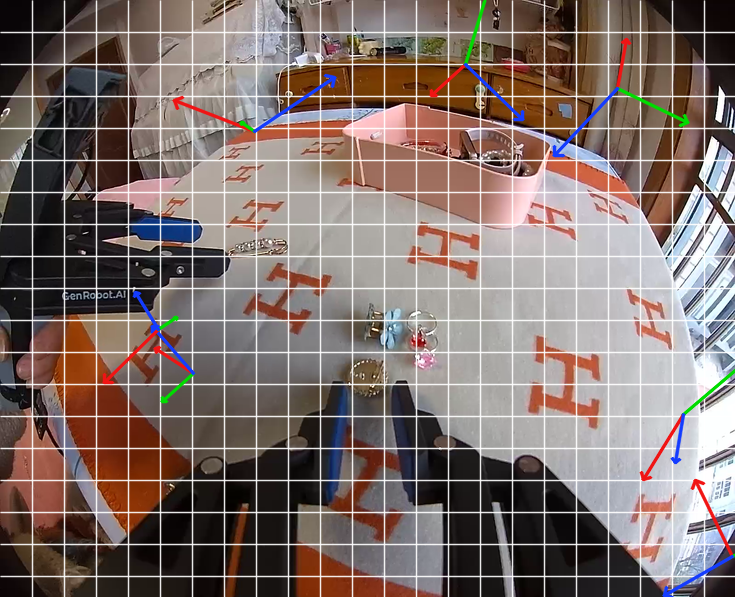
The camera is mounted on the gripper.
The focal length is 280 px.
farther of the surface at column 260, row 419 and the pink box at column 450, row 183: the pink box at column 450, row 183
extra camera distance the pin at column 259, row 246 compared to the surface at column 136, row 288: 109 mm
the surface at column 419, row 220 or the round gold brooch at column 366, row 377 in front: the round gold brooch at column 366, row 377
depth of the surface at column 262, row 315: 166 mm
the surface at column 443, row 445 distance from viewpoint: 77 mm
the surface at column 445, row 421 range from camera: 120 mm
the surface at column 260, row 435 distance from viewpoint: 125 mm
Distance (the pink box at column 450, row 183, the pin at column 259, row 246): 153 mm
